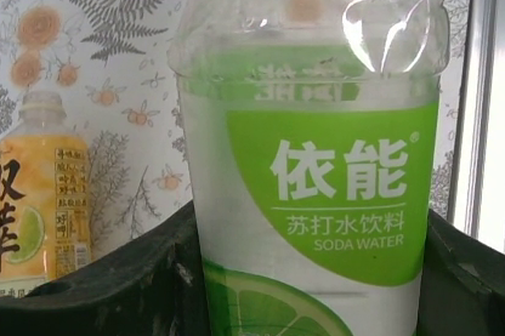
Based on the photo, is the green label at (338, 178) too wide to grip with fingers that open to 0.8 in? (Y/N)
Y.
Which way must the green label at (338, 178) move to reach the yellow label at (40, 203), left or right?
Left.
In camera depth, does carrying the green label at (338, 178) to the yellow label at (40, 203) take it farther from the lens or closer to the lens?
Farther.
